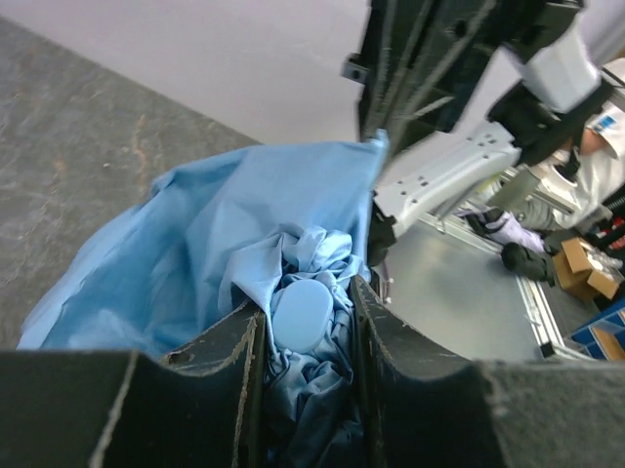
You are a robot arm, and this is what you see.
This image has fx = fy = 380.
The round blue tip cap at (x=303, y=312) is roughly 0.6 inches across.
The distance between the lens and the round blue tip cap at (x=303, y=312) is 4.1 inches.
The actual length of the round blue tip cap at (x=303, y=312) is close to 0.8 inches.
